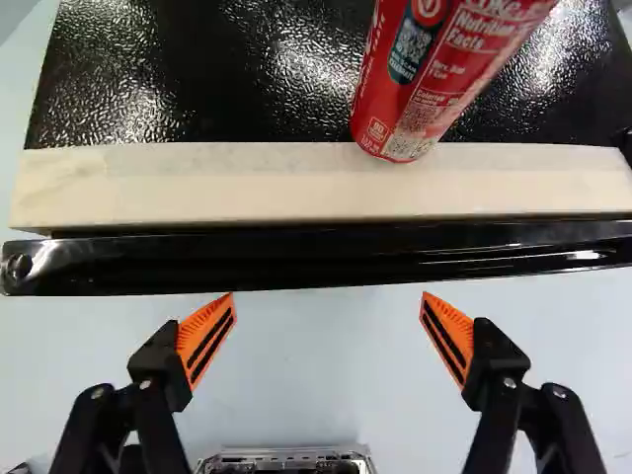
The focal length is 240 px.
Measured in 3D, the distance from the fridge door at [317, 261] to pixel [232, 365] is 94.3cm.
Measured in 3D, the distance from the pale strip at [247, 183] to pixel [189, 377] is 11.1cm.
The straight-line distance between the red drink can at [434, 74] and pixel [75, 241] is 21.0cm.
The red drink can at [434, 74] is at a depth of 8.8cm.
Looking through the camera, the pale strip at [247, 183] is about 14.2cm away.
Pixel [232, 365] is more remote from the camera than the fridge door at [317, 261] by 75.0cm.
